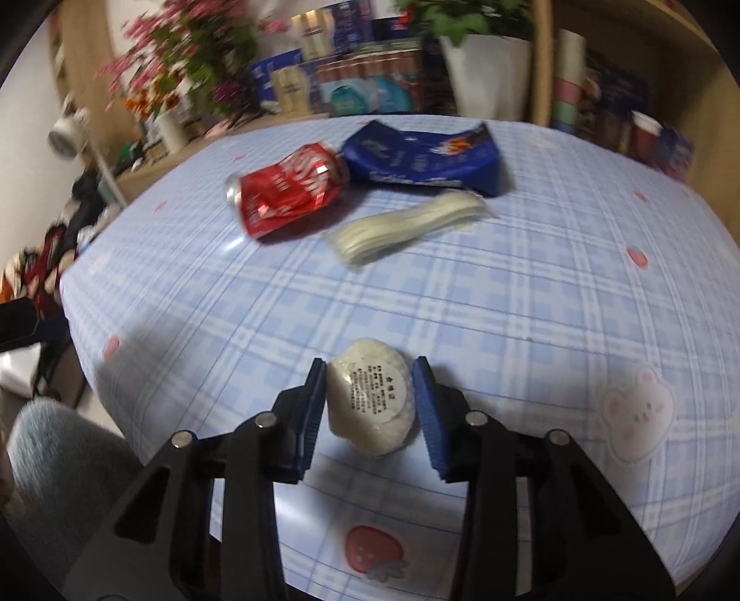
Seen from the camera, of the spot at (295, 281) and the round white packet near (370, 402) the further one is the spot at (295, 281).
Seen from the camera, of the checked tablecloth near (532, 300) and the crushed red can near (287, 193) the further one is the crushed red can.
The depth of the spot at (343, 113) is 50 cm.
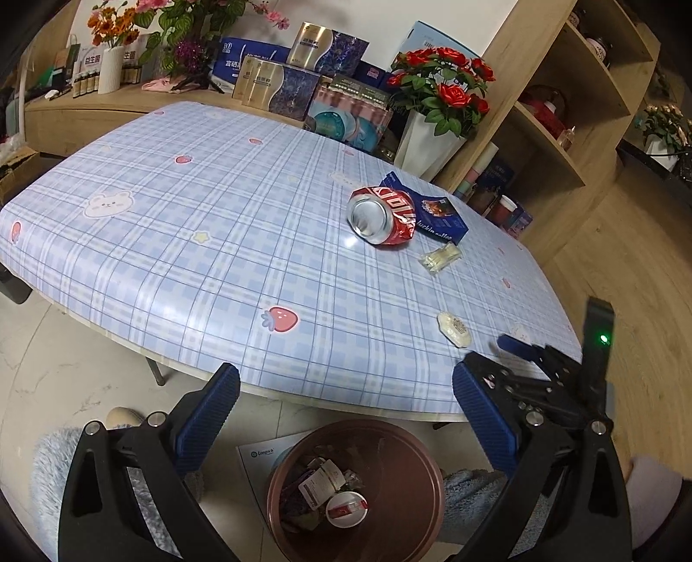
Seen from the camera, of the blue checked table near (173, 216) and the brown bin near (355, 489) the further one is the brown bin.
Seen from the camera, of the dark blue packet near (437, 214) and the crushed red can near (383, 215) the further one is the dark blue packet.
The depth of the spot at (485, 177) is 89 cm.
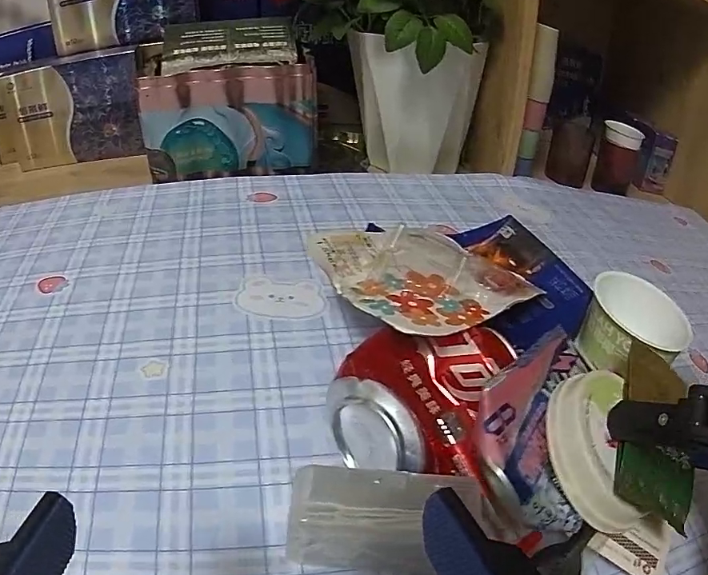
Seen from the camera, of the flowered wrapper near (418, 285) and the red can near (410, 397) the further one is the flowered wrapper.
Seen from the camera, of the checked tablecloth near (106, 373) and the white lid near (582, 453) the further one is the checked tablecloth.
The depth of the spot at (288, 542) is 19 cm.
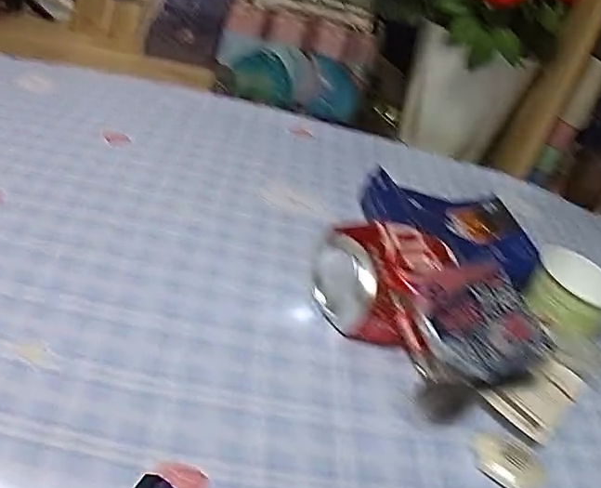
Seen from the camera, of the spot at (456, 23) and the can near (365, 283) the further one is the spot at (456, 23).
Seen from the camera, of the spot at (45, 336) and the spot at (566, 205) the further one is the spot at (566, 205).
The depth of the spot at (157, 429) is 29 cm.
